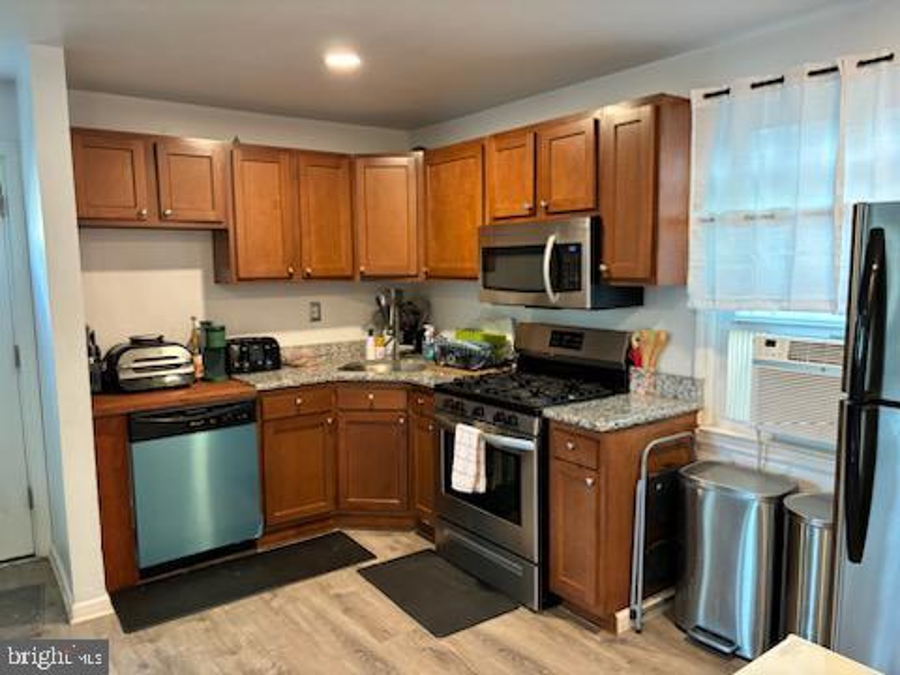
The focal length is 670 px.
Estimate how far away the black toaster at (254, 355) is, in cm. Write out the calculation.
Edges: (225, 355), (281, 355)
Actual size: about 32.7 cm
Size in the image = 281 - 225 = 56 px
Distance = focal length * actual size / size in the image = 670 * 32.7 / 56 = 391.2 cm
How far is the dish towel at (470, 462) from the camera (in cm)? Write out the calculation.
Edges: (469, 424), (469, 494)
Actual size: about 32.7 cm
Size in the image = 494 - 424 = 70 px
Distance = focal length * actual size / size in the image = 670 * 32.7 / 70 = 313.0 cm
